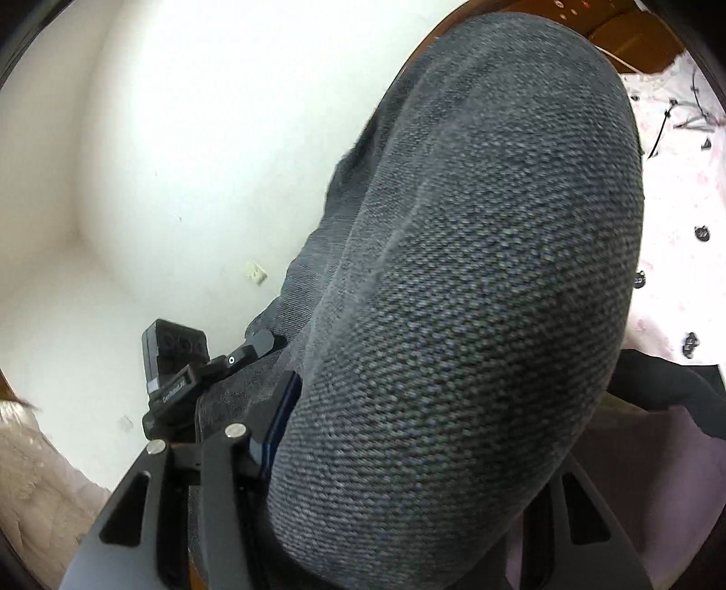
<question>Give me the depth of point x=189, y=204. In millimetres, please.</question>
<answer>1009 mm</answer>
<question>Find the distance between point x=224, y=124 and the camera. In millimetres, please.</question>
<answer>794 mm</answer>
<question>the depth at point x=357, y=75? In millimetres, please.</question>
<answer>630 mm</answer>
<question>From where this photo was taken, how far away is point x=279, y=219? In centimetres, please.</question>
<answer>100.5 cm</answer>
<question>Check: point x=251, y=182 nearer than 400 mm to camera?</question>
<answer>Nope</answer>
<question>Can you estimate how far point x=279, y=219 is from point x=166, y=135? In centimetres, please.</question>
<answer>67.3 cm</answer>
